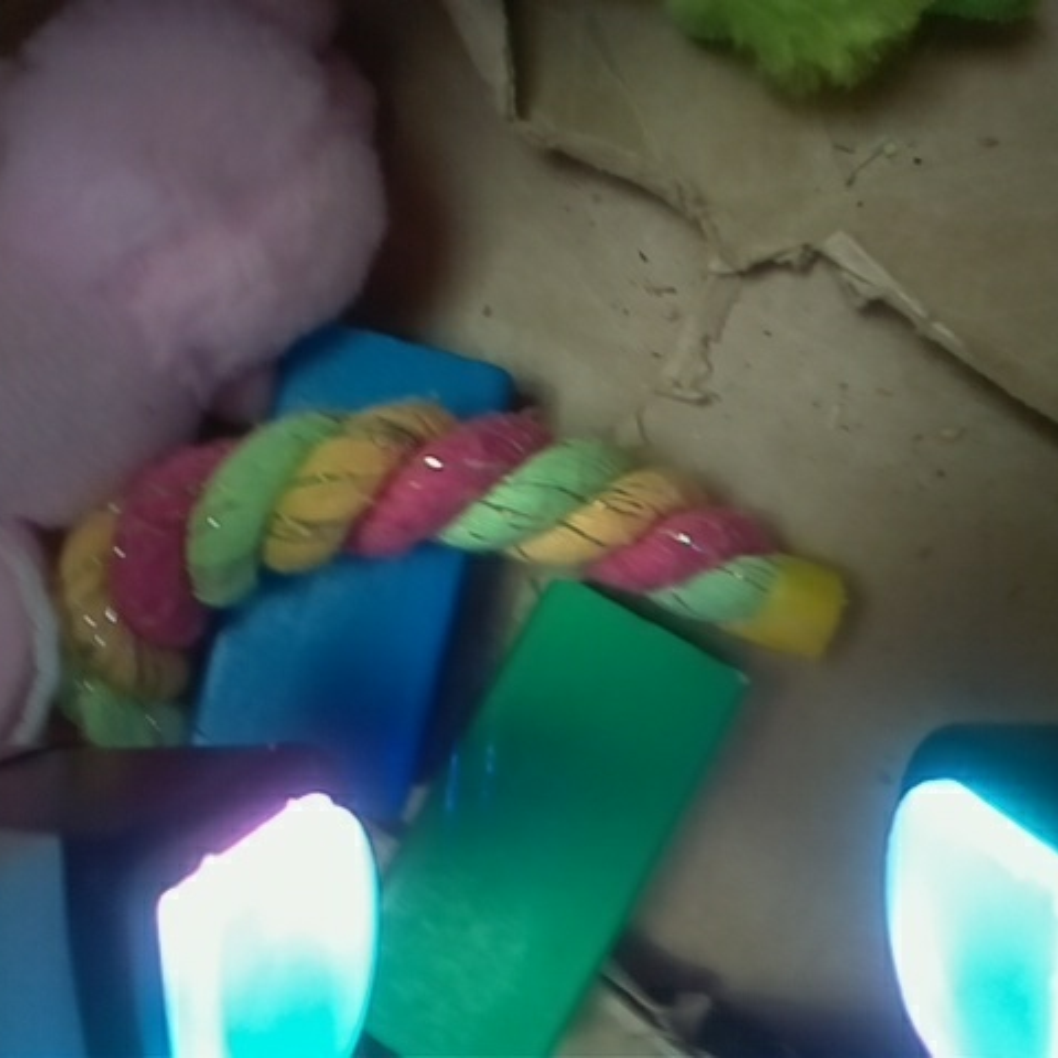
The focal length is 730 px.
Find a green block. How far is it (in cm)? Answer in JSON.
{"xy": [549, 838], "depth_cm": 9.8}
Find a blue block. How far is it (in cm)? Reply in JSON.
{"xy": [351, 640], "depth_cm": 10.1}
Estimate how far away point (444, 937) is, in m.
0.096
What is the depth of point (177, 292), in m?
0.084
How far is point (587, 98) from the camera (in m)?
0.116
